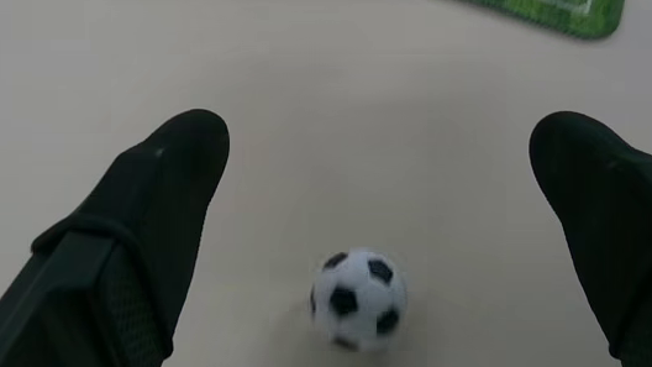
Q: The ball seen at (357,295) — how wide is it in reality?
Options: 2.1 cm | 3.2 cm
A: 2.1 cm
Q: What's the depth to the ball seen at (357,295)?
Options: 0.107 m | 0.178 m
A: 0.107 m
